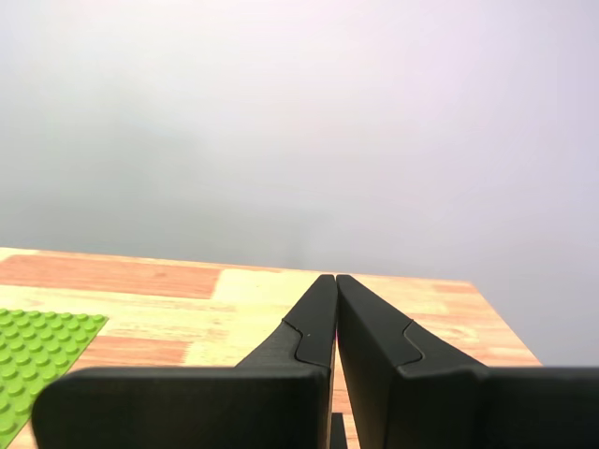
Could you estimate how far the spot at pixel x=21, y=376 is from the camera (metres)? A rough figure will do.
0.31 m
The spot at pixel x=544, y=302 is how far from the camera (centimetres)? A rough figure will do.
113 cm
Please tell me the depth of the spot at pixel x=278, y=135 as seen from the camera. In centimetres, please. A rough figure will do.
96 cm
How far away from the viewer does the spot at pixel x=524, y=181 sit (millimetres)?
999 mm
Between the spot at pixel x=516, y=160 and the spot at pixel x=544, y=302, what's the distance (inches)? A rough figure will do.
19 in
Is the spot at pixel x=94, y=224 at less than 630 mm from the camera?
no
